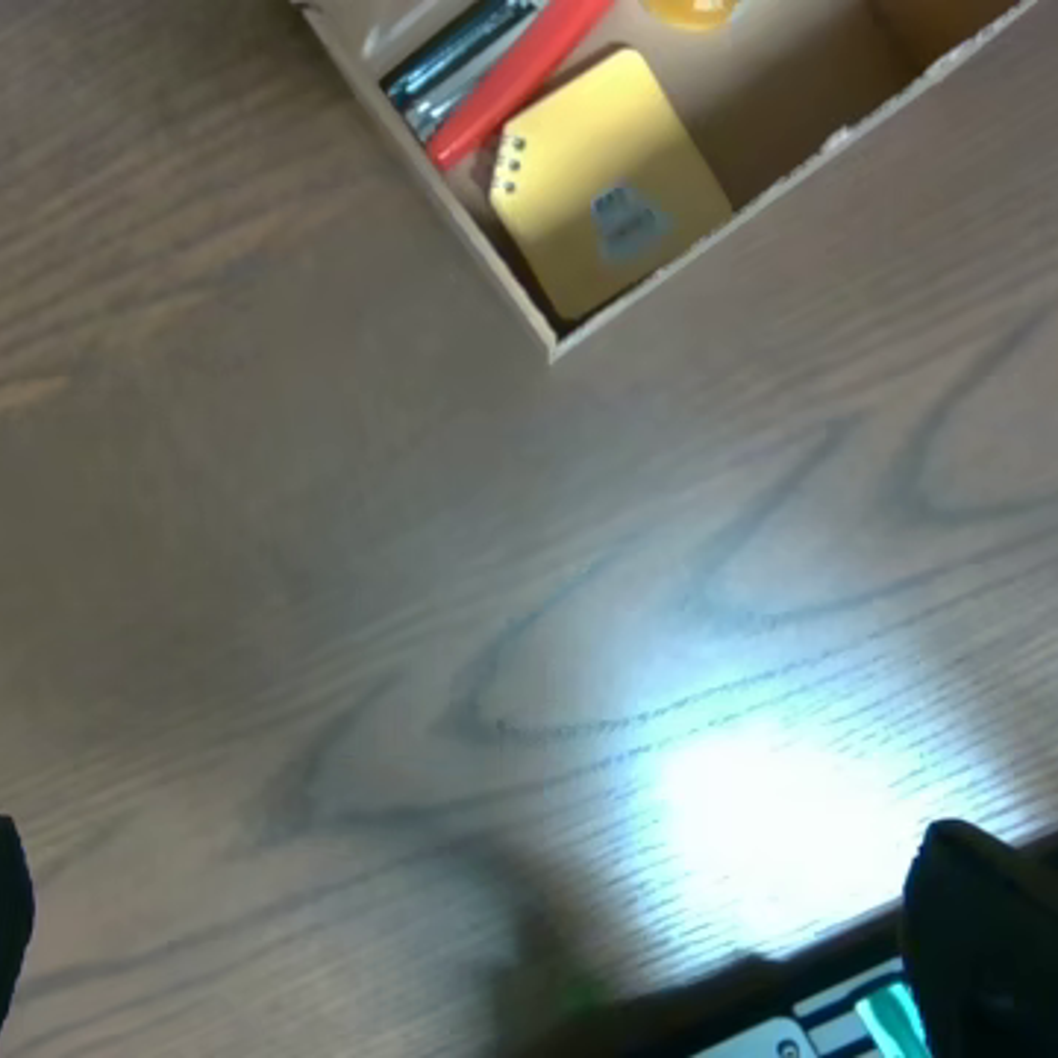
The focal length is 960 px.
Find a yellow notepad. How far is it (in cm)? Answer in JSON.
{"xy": [609, 201], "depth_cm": 37.5}
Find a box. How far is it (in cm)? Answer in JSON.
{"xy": [786, 83], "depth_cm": 37.6}
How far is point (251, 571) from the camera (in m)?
0.421
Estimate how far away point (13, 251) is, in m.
0.412
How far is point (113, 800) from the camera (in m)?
0.440
